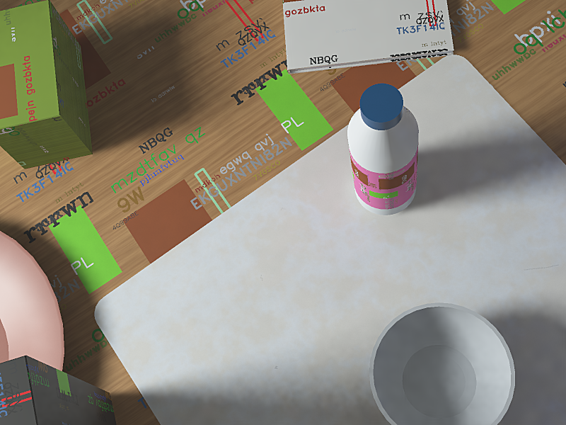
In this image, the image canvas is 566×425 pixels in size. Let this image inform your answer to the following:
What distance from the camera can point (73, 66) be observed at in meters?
0.798

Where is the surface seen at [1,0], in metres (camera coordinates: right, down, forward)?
(-0.281, -0.211, 0.870)

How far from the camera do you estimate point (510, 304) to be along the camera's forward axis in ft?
2.310

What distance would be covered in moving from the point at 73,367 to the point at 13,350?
0.054 m

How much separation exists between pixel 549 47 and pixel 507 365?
0.298 metres

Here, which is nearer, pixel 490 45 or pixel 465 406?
pixel 465 406

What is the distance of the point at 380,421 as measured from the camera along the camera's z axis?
68.7cm

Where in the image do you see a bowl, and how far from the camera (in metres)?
(441, 368), 0.690 metres

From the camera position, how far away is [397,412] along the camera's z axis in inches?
26.34

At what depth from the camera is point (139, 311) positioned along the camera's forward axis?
0.742 metres

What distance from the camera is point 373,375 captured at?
65.5 cm

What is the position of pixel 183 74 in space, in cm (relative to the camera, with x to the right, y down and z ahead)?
(-9.3, -12.9, 81.5)

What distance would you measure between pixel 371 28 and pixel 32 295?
38.2 cm

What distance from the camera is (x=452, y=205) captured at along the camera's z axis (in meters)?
0.738

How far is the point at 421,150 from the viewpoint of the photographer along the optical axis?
75.9 centimetres

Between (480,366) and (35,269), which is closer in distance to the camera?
(480,366)

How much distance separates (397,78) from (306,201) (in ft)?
0.465

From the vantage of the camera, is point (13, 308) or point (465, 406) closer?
point (465, 406)
